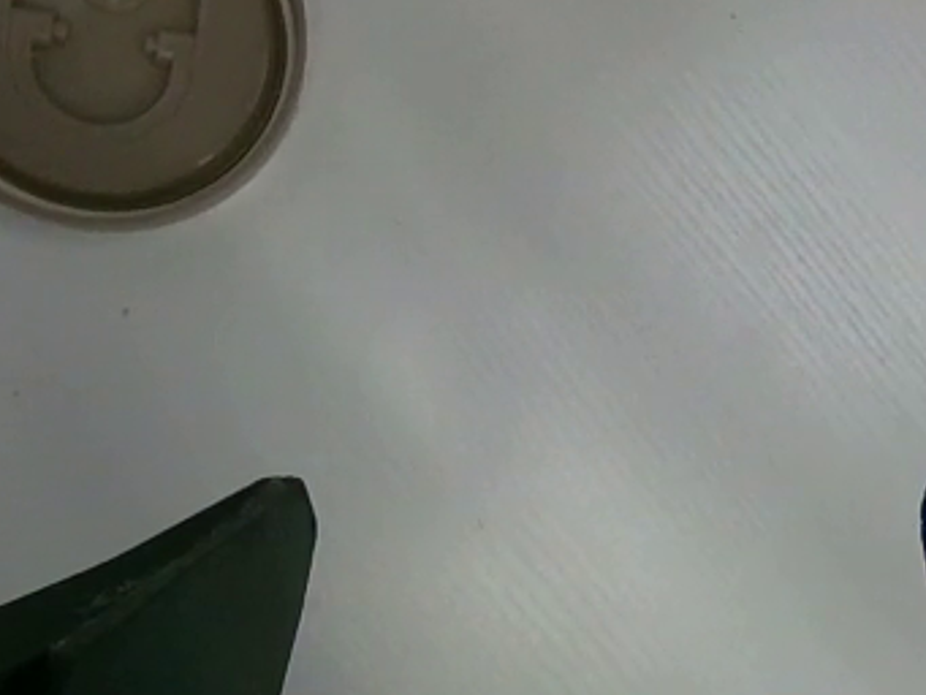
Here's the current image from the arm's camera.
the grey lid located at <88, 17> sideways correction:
15.5 cm left
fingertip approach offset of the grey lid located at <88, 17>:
19.8 cm
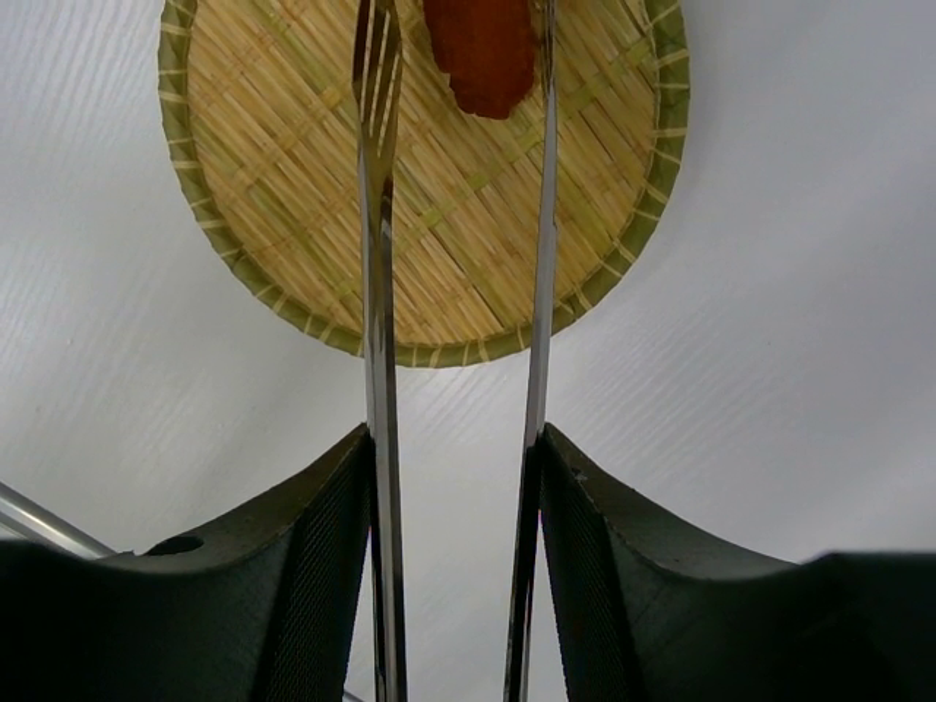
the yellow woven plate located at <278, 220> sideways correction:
6.7 cm left
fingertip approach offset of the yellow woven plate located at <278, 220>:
9.8 cm
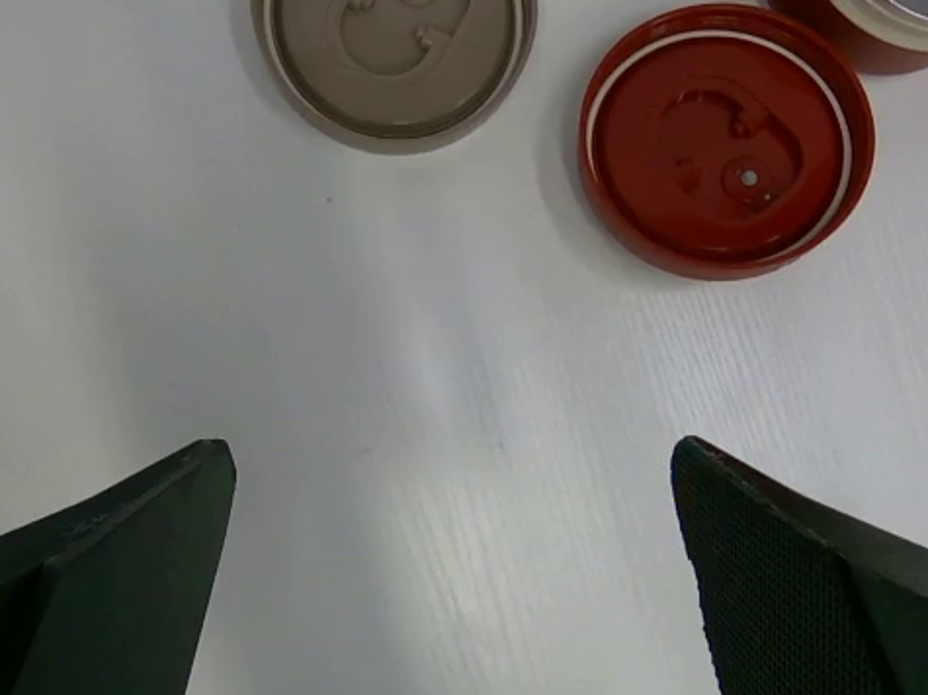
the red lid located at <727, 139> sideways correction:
11.8 cm right
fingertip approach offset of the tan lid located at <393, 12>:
23.4 cm
